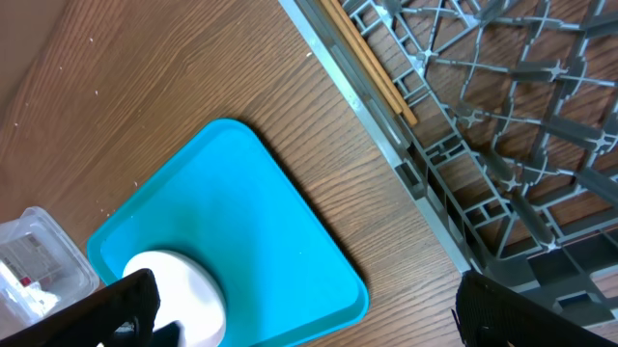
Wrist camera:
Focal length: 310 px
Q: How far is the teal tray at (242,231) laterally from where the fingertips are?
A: Left: 87 mm.
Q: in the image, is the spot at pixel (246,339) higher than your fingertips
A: No.
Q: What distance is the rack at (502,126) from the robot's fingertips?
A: ~265 mm.
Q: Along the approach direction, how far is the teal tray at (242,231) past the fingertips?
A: ~277 mm.
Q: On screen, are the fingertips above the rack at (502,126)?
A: No.
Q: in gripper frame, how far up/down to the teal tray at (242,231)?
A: Down: 176 mm.
